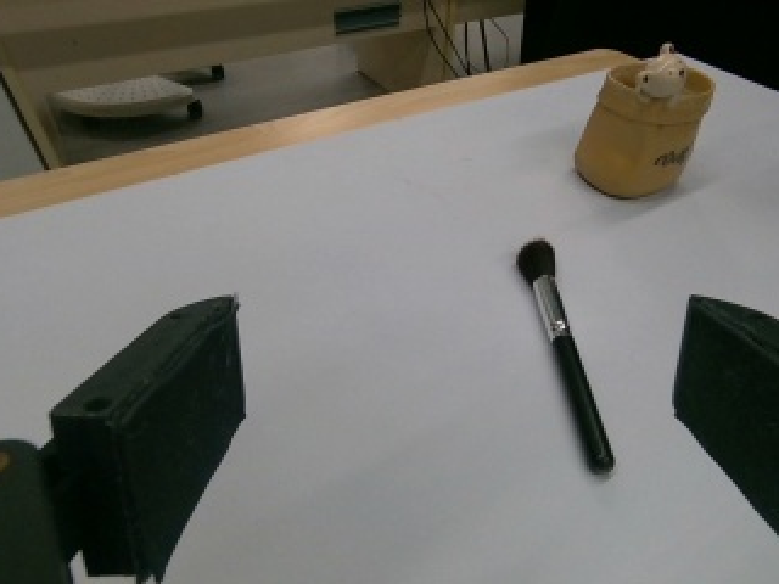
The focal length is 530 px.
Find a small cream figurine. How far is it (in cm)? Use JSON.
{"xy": [663, 76], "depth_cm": 33.0}
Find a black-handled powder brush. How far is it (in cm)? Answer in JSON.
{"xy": [534, 261], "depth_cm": 31.9}
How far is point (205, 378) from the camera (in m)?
0.080
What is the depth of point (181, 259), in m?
0.334
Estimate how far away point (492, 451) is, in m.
0.239
